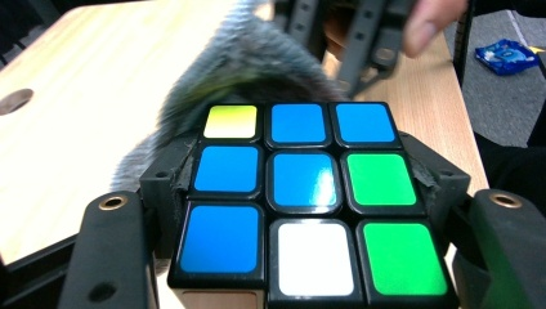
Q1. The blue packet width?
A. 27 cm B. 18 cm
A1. B

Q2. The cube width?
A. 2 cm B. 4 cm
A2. A

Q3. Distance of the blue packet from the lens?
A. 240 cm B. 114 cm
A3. B

